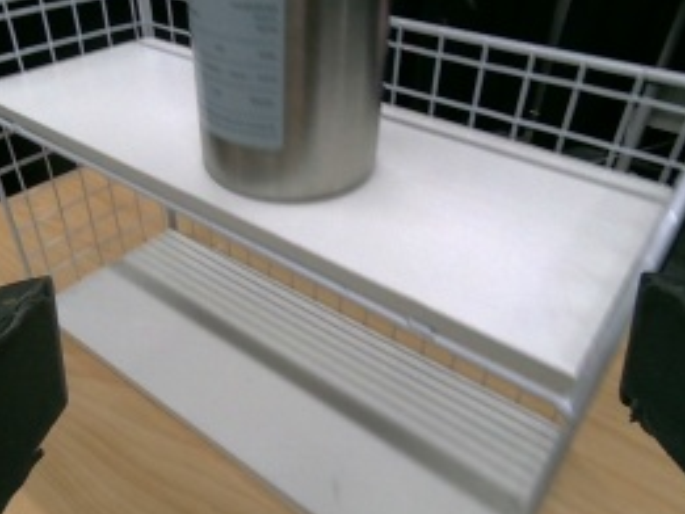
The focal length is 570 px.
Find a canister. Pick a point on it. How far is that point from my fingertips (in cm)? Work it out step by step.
Where the fingertips would meet: at (335, 282), depth ≈ 11.2 cm
Canister: at (292, 59), depth ≈ 22.0 cm
Forward = object depth - fingertip depth = 22.0 - 11.2 = 10.8 cm
Right of the fingertips ≈ -0.8 cm
Down from the fingertips ≈ -8.0 cm
Straight-line distance = √(forward² + right² + down²) = √(10.8² + (-0.8)² + (-8.0)²) = 13.5 cm
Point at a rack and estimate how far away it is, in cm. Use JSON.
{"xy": [468, 216], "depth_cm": 25.6}
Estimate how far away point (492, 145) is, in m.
0.313
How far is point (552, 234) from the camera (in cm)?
24.5
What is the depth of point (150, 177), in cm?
27.3
